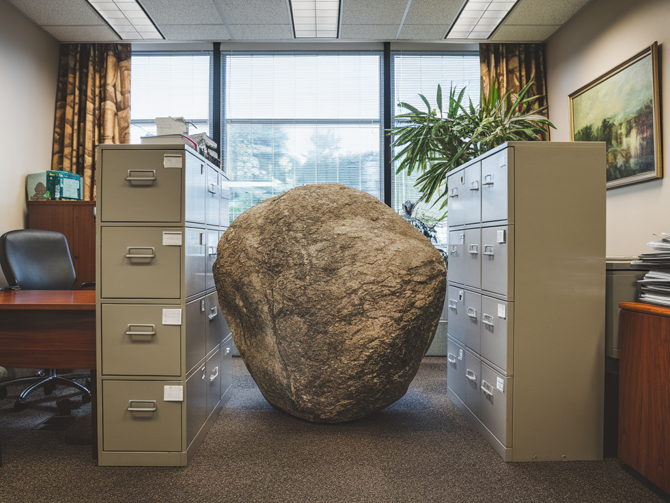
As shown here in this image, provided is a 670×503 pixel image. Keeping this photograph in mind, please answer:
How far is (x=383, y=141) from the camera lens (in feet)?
15.0

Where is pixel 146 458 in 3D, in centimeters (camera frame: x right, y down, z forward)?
(-84, 92, 199)

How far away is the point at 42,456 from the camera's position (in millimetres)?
2069

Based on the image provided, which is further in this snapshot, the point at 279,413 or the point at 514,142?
the point at 279,413

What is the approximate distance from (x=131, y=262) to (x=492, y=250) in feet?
5.57

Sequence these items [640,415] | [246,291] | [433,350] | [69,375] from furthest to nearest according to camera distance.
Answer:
[433,350] → [69,375] → [246,291] → [640,415]

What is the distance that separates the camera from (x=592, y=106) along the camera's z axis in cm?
363

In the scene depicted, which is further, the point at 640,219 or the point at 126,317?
the point at 640,219

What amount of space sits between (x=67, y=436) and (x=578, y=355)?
249 cm

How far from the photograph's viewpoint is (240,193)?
4.55m

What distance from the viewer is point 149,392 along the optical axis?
1.99 metres

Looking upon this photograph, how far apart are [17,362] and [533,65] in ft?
15.6

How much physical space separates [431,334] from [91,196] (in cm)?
351

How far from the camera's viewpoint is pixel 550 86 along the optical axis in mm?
4367

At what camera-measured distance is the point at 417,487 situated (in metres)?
1.84

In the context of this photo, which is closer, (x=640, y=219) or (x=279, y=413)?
(x=279, y=413)

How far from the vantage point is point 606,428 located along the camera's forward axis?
7.13ft

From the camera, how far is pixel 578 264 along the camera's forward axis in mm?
2068

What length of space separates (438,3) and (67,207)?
3.51 m

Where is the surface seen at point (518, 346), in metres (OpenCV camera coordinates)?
(0.83, 0.43, 2.06)

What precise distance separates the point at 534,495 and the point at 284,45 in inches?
170

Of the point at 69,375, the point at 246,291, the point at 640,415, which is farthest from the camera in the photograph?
the point at 69,375

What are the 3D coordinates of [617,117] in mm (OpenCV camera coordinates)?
(2056, -979, 3312)
